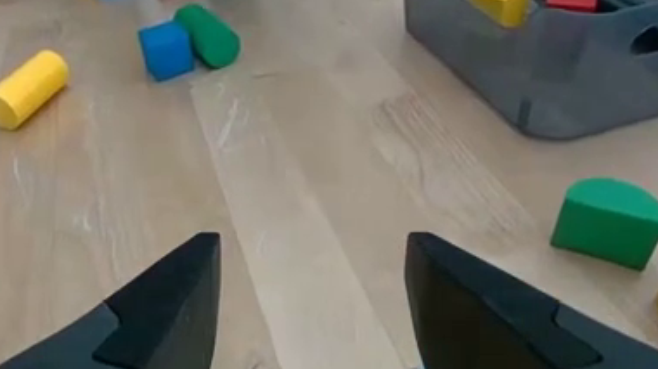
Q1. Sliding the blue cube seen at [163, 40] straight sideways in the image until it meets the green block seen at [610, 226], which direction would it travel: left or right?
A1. Right.

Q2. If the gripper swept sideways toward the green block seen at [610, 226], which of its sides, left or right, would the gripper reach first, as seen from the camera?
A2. Left.

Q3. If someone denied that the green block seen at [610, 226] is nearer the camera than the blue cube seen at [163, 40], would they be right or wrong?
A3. Wrong.

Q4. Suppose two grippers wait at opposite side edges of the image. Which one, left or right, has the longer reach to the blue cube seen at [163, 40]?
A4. Right.

